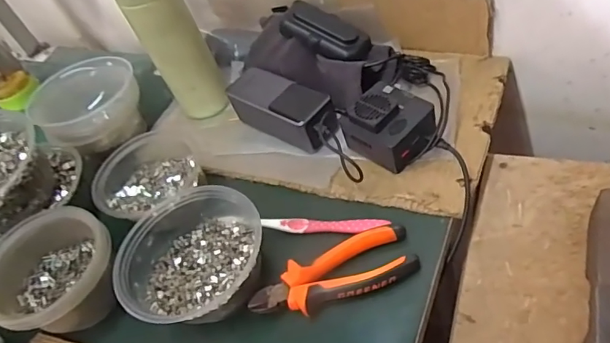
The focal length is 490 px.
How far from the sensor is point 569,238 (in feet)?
1.42

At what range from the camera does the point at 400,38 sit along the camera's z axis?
2.043ft

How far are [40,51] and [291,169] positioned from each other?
53.9cm

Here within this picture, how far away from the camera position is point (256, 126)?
0.60 meters

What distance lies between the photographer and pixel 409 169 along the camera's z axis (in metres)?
0.50

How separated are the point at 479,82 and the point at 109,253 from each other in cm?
43.1

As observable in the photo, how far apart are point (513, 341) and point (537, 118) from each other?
1.133 feet

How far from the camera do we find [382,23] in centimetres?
61.4

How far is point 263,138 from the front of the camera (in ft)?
1.92

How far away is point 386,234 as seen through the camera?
453mm

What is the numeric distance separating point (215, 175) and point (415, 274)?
25.9 centimetres

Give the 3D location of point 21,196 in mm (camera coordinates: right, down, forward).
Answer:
(-271, 25, 513)

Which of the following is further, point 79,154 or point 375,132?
point 79,154

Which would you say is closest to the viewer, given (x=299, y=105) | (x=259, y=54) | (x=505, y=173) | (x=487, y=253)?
(x=487, y=253)

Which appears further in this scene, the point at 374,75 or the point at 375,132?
the point at 374,75

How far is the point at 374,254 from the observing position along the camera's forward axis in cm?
46.9

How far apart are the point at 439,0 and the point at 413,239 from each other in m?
0.28

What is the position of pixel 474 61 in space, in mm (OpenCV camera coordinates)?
(207, -134, 583)

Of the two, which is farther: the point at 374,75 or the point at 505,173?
the point at 374,75

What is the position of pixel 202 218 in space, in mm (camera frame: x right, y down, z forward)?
(-102, 48, 517)

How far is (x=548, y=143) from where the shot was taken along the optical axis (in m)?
0.64

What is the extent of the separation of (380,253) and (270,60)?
275mm

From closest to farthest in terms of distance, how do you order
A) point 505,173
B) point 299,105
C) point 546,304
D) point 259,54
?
point 546,304 → point 505,173 → point 299,105 → point 259,54
